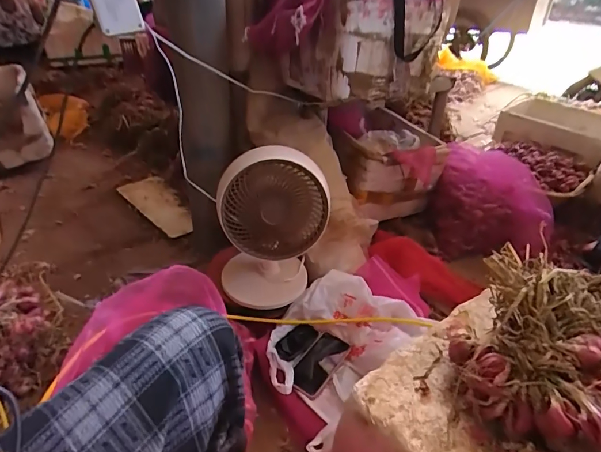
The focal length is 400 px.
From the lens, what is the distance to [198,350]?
17.02 inches

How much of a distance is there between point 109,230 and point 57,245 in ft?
0.54

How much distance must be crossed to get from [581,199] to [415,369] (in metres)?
1.51

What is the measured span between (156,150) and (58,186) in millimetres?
426

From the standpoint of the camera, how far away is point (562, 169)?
1.63 m

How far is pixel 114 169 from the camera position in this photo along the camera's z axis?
1.77 metres

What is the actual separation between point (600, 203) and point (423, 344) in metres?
1.46

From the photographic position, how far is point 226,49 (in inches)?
42.29

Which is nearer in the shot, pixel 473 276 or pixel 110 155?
pixel 473 276

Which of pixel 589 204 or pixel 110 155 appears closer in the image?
pixel 589 204

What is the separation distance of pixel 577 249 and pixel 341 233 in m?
1.02

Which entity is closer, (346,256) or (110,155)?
(346,256)

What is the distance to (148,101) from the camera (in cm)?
186.9

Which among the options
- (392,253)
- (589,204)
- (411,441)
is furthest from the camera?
(589,204)

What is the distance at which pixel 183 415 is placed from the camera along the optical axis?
0.40m

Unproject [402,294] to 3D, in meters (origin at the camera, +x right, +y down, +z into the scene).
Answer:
(0.264, 0.176, 1.023)

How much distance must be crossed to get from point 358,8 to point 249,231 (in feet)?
1.80

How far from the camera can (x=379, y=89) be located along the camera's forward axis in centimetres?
105.1

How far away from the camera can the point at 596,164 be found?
64.74 inches

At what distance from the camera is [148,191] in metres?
1.60

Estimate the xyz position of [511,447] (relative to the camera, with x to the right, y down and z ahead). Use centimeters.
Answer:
(25.2, 26.4, 47.3)

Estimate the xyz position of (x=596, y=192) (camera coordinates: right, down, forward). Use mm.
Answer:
(1214, -138, 1625)

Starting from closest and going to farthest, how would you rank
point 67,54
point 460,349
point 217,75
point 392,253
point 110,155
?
point 460,349 < point 217,75 < point 392,253 < point 110,155 < point 67,54
